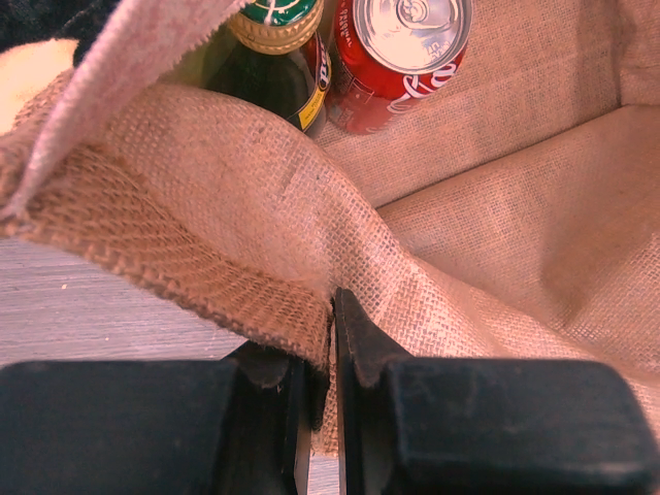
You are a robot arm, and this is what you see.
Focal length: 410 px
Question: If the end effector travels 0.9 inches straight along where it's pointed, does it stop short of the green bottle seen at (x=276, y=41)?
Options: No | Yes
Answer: Yes

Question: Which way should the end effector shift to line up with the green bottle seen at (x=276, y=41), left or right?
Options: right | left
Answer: left

